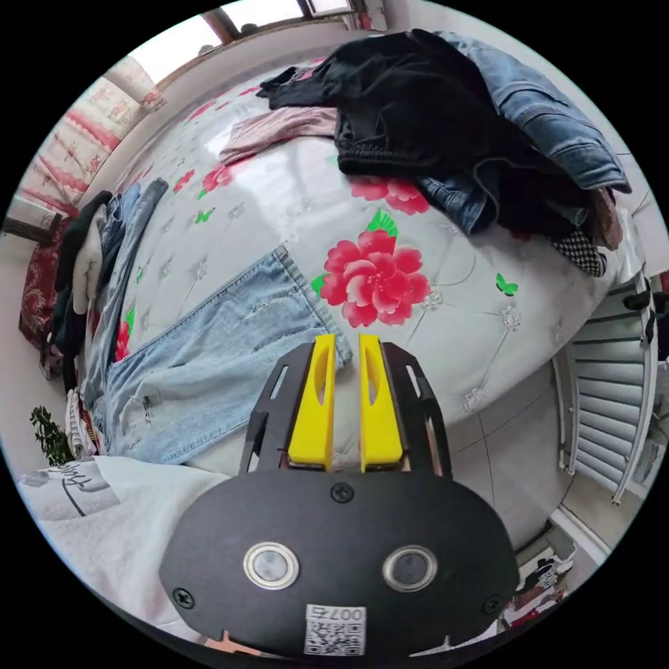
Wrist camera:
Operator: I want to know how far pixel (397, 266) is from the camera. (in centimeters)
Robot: Approximately 23.6 centimeters.
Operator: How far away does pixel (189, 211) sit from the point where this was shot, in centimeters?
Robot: 31.5 centimeters, roughly.
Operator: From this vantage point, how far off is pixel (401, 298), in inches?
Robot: Maybe 9.2 inches.
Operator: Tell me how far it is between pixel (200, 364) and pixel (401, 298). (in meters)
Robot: I'd say 0.312 meters.
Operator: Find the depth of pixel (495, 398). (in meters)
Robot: Pixel (495, 398) sits about 0.209 meters away.
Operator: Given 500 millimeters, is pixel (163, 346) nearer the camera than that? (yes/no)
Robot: yes
